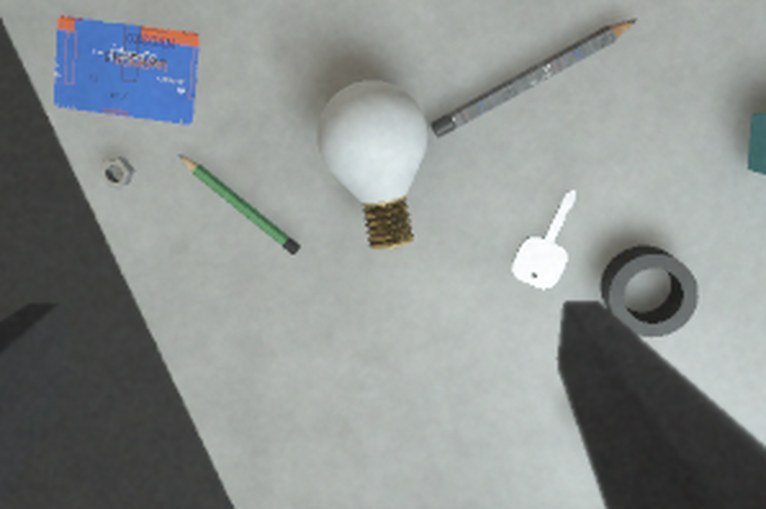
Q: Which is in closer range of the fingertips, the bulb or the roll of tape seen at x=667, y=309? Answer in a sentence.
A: If you compare the bulb and the roll of tape, the one nearest the gripper jaws is the bulb.
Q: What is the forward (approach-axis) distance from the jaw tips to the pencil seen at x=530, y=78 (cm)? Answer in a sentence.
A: Along the gripper's pointing direction, the pencil seen at x=530, y=78 lies ahead of the fingertips by 27.0 centimeters.
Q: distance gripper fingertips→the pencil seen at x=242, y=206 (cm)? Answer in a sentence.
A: The distance from the fingertips to the pencil seen at x=242, y=206 is 29.2 centimeters.
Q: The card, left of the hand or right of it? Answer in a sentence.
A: To line up with the card, the gripper must shift left.
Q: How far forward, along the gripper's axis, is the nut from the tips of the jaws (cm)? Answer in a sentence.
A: The gripper's remaining advance to be level with the nut is 28.4 centimeters.
